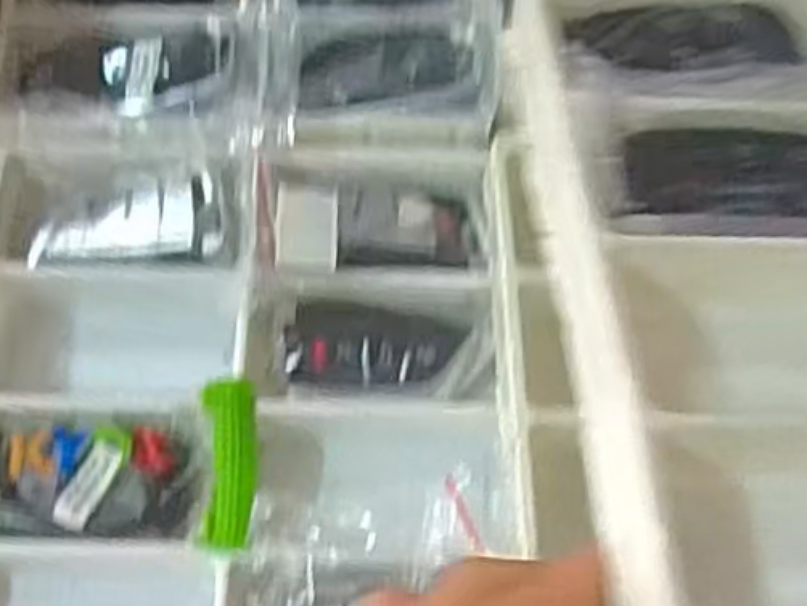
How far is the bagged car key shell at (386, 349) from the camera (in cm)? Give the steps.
Opposite edges: (281, 344), (493, 356)
Actual span ≈ 6.8 cm
Apparent span = sqrt((493 - 281)^2 + (356 - 344)^2) = 212 px
Focal length ≈ 1140 px
Depth = focal length * actual span / apparent span = 1140 * 6.8 / 212 = 36.6 cm
